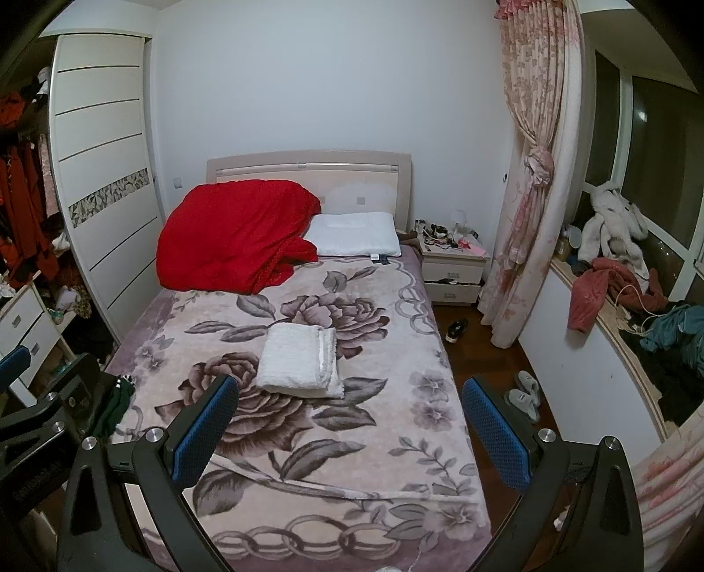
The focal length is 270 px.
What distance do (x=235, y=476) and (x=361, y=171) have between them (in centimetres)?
183.2

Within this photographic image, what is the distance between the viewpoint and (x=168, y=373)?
0.911 m

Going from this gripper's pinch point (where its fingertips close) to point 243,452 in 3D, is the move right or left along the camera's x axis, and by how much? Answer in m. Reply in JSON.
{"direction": "left", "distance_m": 0.348}

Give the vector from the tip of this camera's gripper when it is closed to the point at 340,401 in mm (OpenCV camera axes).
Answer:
(-42, 336, 795)

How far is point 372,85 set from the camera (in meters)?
1.403

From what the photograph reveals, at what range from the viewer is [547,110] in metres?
0.935

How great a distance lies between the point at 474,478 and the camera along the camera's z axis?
0.685 metres

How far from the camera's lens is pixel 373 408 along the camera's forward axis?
91.2 cm

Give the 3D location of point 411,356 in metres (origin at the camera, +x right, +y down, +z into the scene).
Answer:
(0.254, 0.250, 1.128)

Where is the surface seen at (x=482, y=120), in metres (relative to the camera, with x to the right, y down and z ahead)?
(0.965, -1.307, 1.509)

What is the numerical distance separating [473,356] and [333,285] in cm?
105.6

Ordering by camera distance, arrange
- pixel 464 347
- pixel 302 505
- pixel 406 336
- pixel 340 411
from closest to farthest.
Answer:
pixel 302 505
pixel 340 411
pixel 406 336
pixel 464 347

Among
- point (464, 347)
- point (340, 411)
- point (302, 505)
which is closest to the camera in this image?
point (302, 505)

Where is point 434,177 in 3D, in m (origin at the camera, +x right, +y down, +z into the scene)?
(0.603, -0.886, 1.790)

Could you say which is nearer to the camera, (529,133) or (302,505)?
(302,505)

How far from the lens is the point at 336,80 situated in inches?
54.22

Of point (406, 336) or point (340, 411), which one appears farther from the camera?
point (406, 336)

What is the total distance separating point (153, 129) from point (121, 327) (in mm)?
1534

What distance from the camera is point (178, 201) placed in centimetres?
179.9

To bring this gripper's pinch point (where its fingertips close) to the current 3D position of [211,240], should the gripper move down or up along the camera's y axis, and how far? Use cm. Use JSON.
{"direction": "up", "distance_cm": 36.6}

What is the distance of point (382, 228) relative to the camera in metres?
1.851

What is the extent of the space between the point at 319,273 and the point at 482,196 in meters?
1.423

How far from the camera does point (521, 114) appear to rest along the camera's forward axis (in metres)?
1.131

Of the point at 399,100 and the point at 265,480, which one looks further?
the point at 399,100

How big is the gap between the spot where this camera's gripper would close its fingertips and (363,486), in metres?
0.757

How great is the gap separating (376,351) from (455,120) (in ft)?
5.488

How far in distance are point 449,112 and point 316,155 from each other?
1.008m
